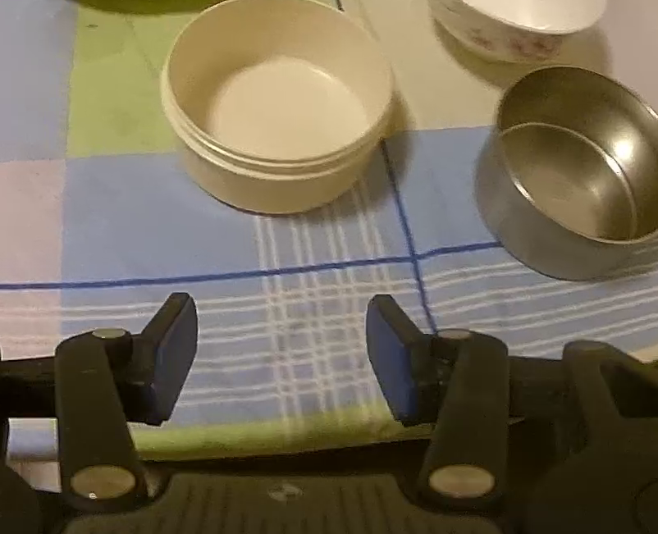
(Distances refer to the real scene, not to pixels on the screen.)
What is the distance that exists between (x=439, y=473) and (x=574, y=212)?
0.962 feet

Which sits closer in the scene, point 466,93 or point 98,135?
point 98,135

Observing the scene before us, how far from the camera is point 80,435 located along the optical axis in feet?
0.236

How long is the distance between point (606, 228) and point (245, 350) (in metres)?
0.210

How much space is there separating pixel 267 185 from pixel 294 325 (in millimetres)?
66

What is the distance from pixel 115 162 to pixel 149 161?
0.062ft

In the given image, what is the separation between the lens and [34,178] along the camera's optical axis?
0.298 m

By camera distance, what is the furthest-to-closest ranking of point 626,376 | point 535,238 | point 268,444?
point 535,238 > point 268,444 > point 626,376

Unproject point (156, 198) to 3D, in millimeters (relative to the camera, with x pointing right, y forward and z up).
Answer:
(-89, 304, 34)

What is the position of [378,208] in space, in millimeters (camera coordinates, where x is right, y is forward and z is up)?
(26, 320, 30)

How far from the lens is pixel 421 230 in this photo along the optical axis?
316 millimetres

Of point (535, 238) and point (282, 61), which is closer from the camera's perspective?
point (535, 238)

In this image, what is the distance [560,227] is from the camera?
272 mm

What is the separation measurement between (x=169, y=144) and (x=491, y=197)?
6.77 inches

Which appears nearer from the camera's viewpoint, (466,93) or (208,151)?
(208,151)

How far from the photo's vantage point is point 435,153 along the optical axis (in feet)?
1.105

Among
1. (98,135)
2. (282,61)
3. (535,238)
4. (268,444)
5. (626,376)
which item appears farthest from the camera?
(282,61)

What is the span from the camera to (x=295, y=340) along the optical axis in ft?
0.929

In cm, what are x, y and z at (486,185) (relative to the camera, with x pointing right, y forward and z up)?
(8.1, 30.6, 4.0)

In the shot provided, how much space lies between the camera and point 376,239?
311 mm

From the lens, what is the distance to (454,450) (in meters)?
0.073

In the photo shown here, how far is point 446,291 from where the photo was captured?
30.2cm

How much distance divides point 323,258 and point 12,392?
0.221 m
